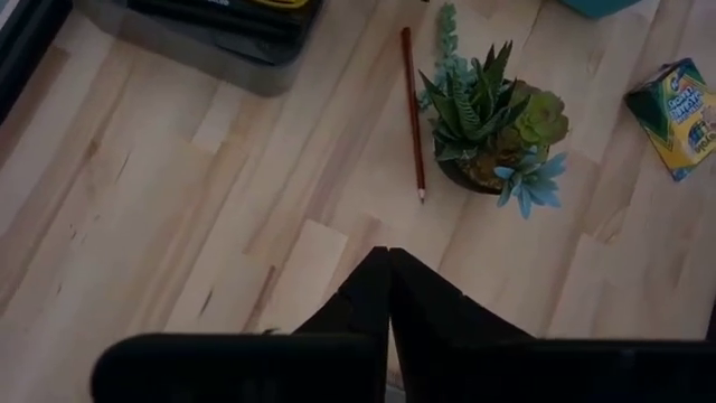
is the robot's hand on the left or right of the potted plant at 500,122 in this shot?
left

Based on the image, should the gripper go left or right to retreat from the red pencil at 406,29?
left

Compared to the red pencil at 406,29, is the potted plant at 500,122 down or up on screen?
down

